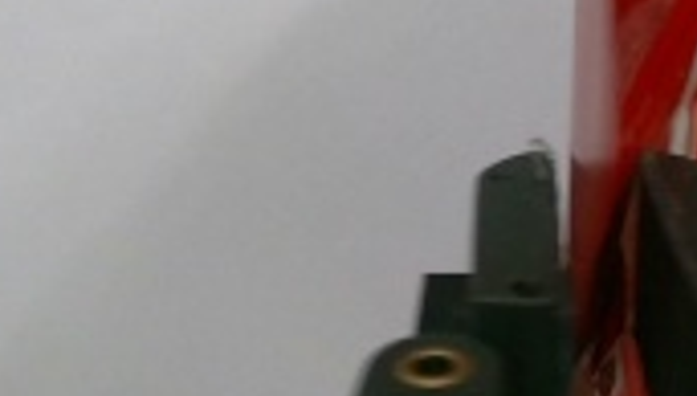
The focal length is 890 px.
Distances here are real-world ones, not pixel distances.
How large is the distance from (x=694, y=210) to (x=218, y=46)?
24.2cm

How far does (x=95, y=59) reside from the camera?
0.312 metres

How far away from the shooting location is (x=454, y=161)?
26.9 cm

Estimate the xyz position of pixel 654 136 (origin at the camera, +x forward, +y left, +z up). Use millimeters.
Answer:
(103, -37, 7)

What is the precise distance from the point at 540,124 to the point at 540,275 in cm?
19.9

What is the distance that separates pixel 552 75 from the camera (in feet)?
0.932

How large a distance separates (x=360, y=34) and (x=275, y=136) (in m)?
0.050

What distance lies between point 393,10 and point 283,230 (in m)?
0.094

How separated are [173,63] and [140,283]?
83 mm

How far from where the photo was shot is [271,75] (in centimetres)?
29.8

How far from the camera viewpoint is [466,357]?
0.072 meters

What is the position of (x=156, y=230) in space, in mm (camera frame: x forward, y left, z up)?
(270, 54, -9)

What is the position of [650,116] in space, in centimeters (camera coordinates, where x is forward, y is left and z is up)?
(10.1, -3.6, 1.0)

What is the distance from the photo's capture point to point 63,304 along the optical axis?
0.853 ft

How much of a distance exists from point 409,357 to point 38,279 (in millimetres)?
213

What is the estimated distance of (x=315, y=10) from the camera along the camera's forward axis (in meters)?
0.313

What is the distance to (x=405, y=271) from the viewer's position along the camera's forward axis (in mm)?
250

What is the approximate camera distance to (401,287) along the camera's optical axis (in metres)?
0.247
